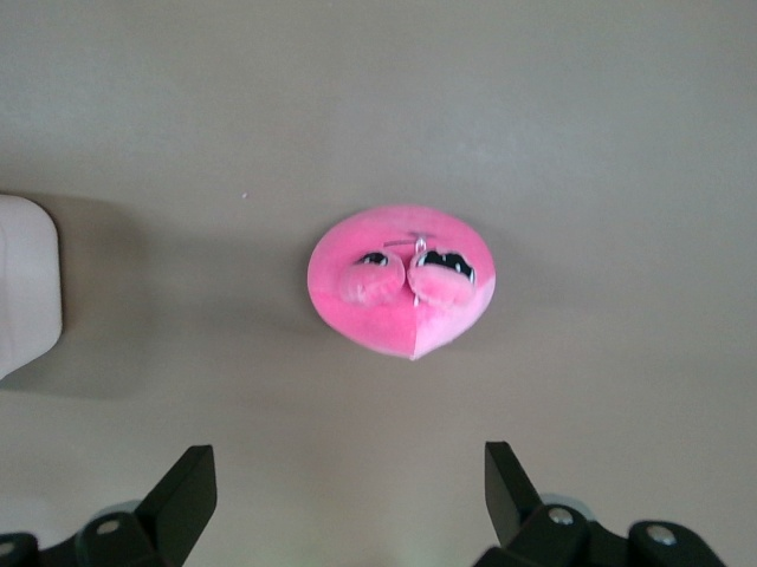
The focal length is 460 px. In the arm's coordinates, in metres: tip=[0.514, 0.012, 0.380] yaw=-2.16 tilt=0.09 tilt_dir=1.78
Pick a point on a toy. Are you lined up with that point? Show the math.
Toy: at (402, 285)
Where the gripper would land: (383, 304)
Error right in the picture: about 0.017 m
Error up in the picture: about 0.022 m
Picture right, in the arm's axes = (cos(yaw), sin(yaw)) = (cos(-2.16), sin(-2.16)) = (-0.556, -0.831)
Picture up, in the arm's axes = (-sin(yaw), cos(yaw)) = (0.831, -0.556)
Move = error right * picture right + error up * picture up = 0.017 * (-0.556, -0.831) + 0.022 * (0.831, -0.556) = (0.009, -0.026) m
Goal = tip + move = (0.514, 0.012) + (0.009, -0.026) = (0.523, -0.014) m
Distance to move = sqrt(0.009^2 + (-0.026)^2) = 0.028 m
Lined up (within 0.02 m)? 0.028 >= 0.02, so no
